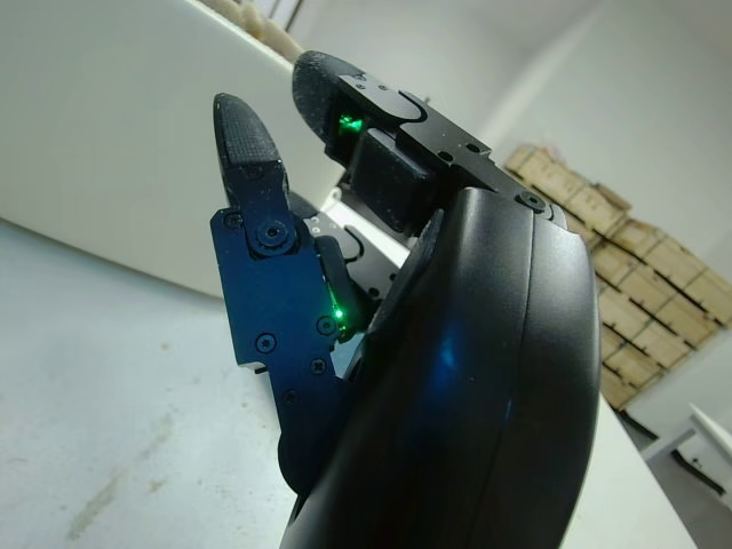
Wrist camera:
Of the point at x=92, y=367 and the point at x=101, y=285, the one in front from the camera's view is the point at x=92, y=367.
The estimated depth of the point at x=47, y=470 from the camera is 13 cm.
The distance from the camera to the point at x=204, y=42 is 17 cm.
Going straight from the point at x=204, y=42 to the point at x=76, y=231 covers 13 cm.
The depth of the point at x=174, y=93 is 18 cm.
